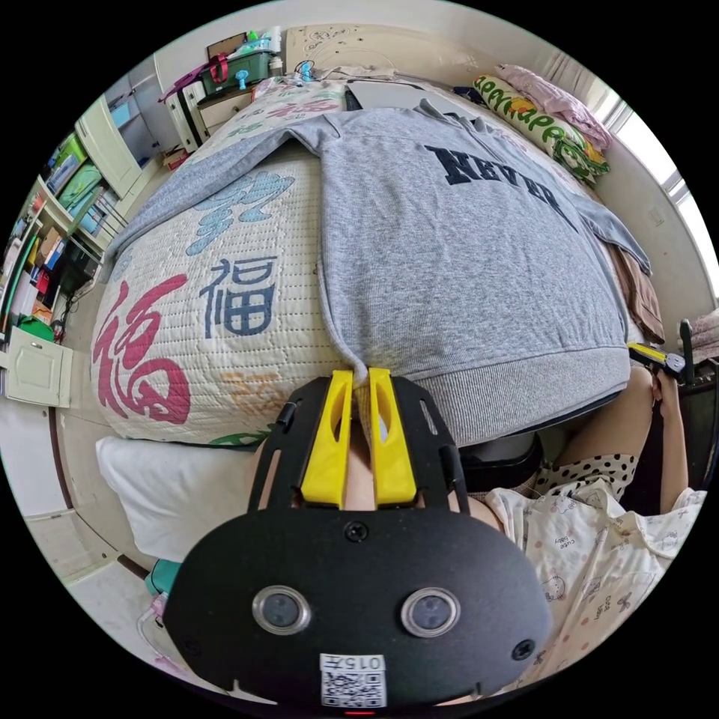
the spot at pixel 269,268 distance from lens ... 21.0 centimeters
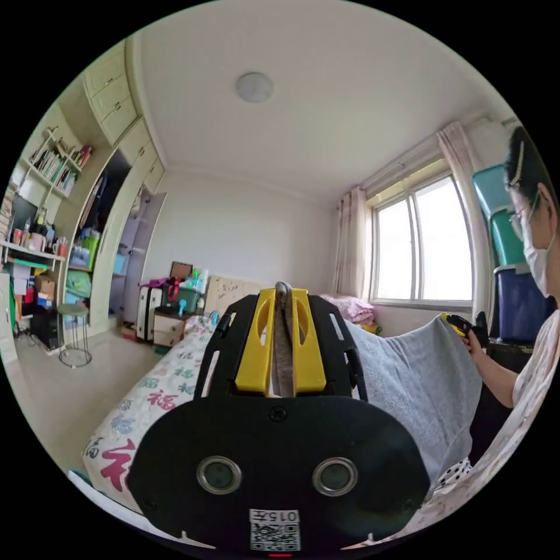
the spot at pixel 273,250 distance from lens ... 307.4 centimeters
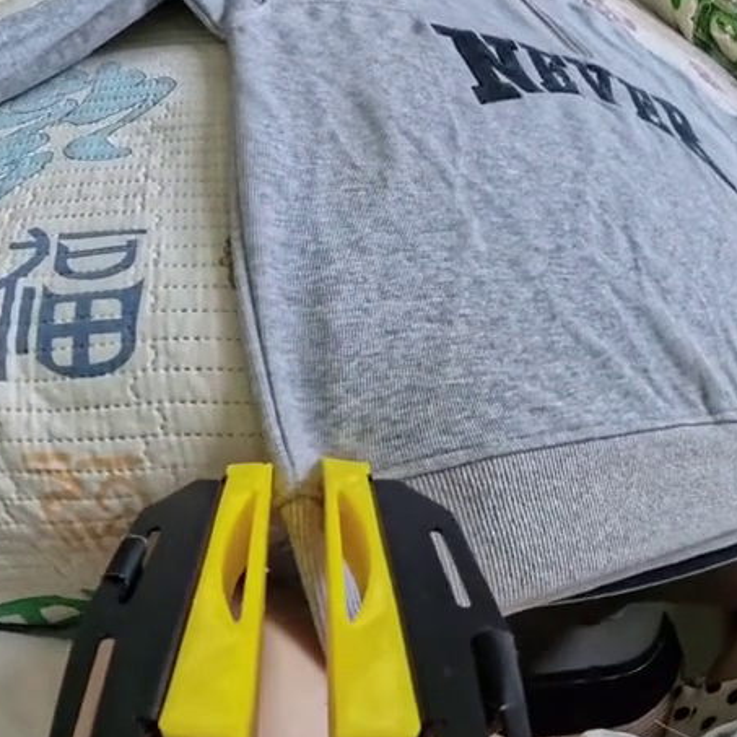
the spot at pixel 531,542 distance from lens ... 20.3 centimeters
